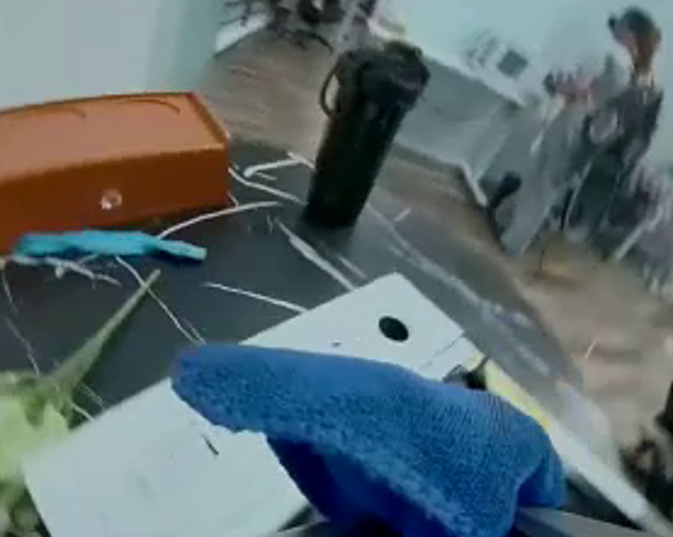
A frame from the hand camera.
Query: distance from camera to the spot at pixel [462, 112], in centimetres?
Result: 218.2 centimetres
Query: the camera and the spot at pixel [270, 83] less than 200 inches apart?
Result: Yep
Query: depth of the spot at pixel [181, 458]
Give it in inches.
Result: 5.8 inches
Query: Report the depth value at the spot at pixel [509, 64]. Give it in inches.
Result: 73.4 inches
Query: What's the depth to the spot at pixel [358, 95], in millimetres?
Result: 360 millimetres
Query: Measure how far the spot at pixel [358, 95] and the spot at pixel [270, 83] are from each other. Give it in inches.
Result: 114.6 inches
